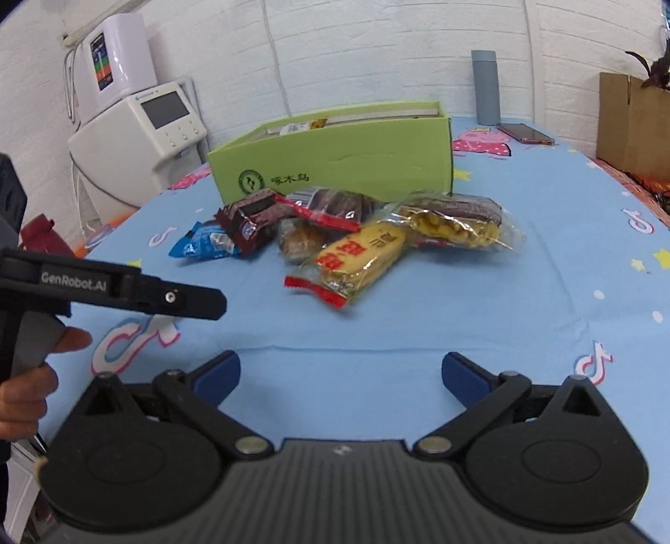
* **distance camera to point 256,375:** 7in
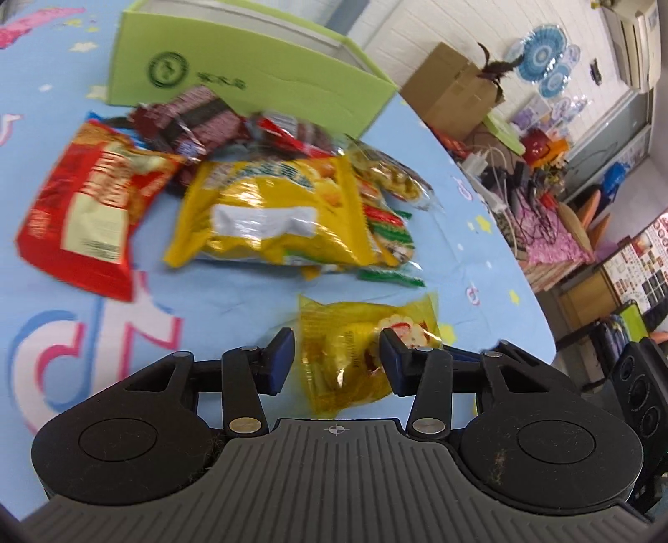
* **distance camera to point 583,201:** 89in
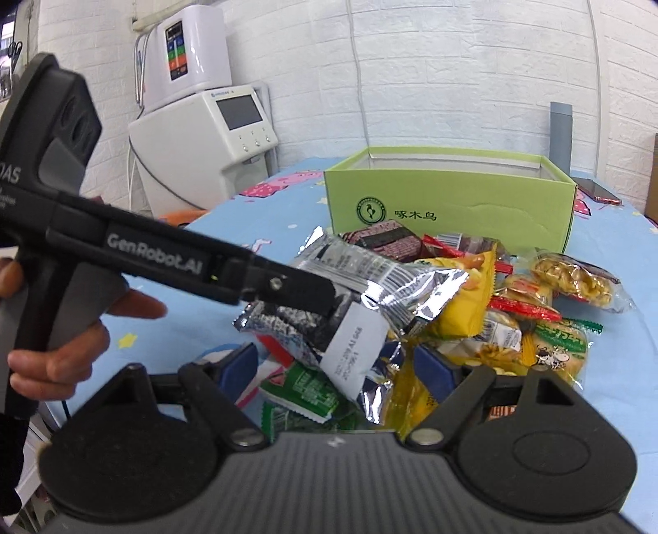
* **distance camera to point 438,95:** 26in
